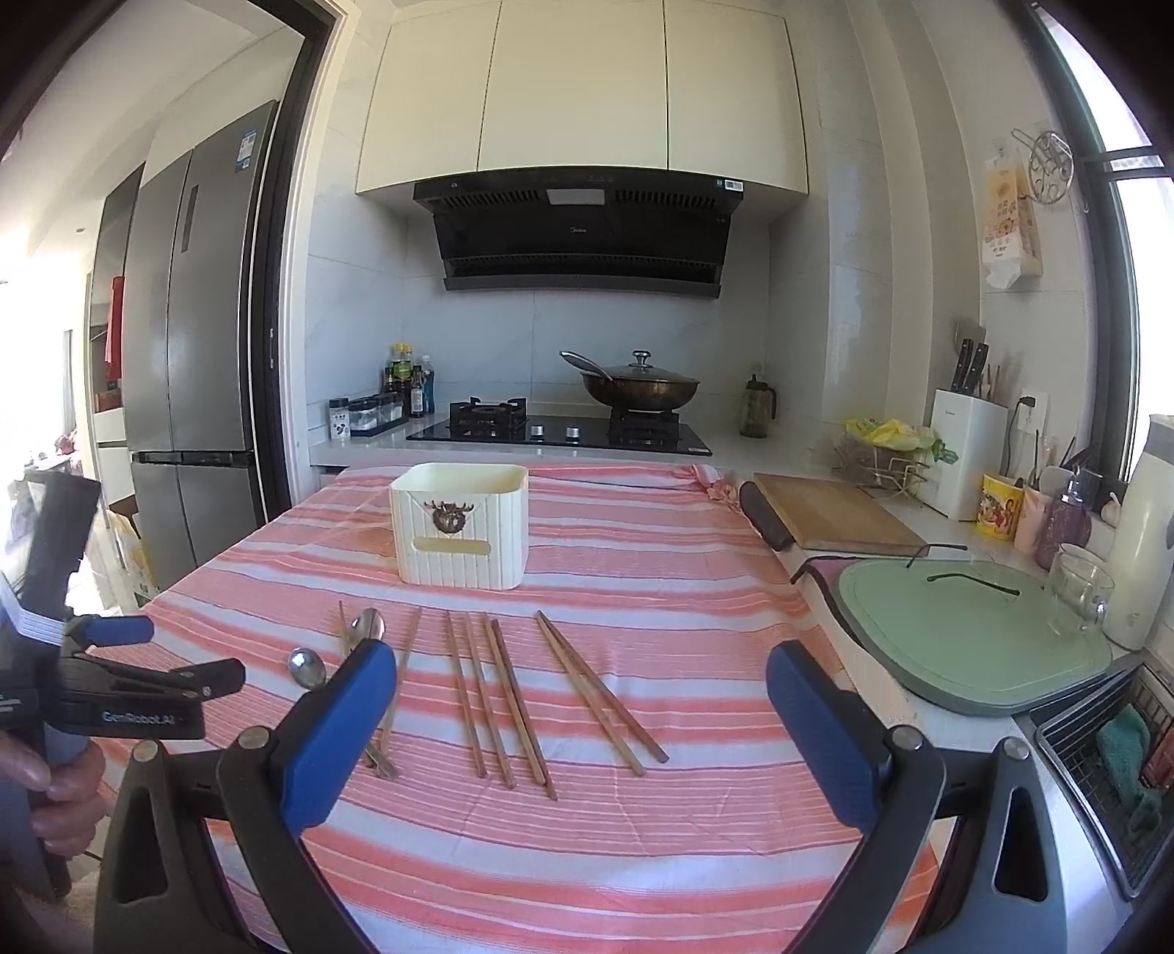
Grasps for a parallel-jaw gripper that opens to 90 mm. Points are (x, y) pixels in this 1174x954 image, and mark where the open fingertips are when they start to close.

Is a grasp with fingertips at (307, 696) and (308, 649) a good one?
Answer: Yes

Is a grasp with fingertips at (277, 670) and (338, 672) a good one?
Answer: Yes

